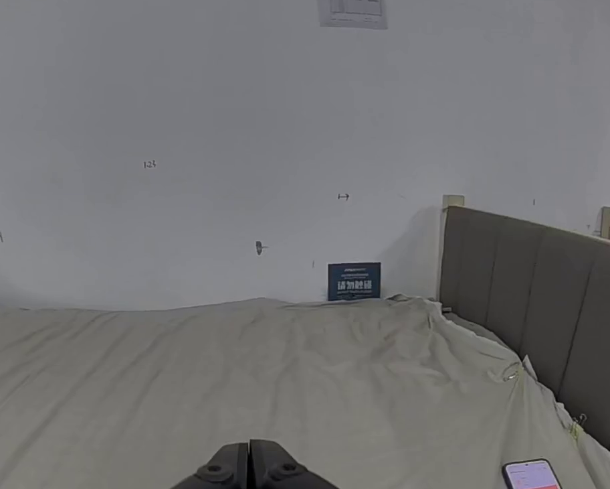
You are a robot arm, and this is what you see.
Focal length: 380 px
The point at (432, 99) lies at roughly 117 cm from the camera.
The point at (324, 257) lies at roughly 122 cm from the camera.
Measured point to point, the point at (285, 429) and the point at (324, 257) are 72 cm apart.
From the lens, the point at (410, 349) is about 80 cm away.
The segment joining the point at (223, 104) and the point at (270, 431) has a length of 94 cm.
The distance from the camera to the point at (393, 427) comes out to 55 cm.
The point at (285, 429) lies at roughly 55 cm from the camera.
